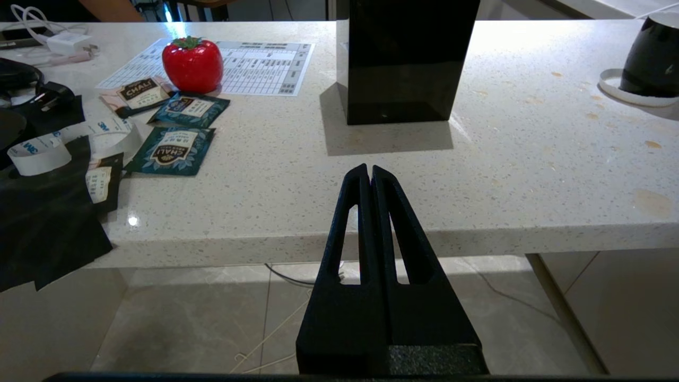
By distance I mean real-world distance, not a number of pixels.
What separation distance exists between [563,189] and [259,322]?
1024 mm

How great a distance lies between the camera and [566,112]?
1.533 ft

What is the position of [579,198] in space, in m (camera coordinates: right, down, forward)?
(0.239, 0.002, 0.342)

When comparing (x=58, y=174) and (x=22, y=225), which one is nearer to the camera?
(x=22, y=225)

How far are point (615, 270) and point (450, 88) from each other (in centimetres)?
83.8

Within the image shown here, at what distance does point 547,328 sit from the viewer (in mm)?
1131

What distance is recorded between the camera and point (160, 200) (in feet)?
1.092

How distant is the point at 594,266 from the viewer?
973mm

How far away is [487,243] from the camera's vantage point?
321 millimetres

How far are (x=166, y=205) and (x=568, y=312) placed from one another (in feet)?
4.103

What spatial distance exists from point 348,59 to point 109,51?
0.489 m

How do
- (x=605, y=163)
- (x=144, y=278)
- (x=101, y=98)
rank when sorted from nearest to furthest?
(x=605, y=163) → (x=101, y=98) → (x=144, y=278)

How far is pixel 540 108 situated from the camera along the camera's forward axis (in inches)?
18.66

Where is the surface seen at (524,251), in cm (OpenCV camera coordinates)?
(17.8, 5.3, 33.1)

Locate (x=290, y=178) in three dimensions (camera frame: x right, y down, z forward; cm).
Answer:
(-5.1, -1.9, 35.8)

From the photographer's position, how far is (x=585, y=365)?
1.045m

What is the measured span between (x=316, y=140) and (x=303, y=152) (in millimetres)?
26

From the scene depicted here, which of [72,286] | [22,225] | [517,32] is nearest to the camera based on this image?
[22,225]

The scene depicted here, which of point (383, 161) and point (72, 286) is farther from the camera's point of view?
point (72, 286)

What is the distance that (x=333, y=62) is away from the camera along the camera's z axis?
583mm

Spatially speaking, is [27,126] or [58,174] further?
[27,126]

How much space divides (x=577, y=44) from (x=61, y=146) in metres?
0.842

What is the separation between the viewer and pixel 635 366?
86.8 centimetres
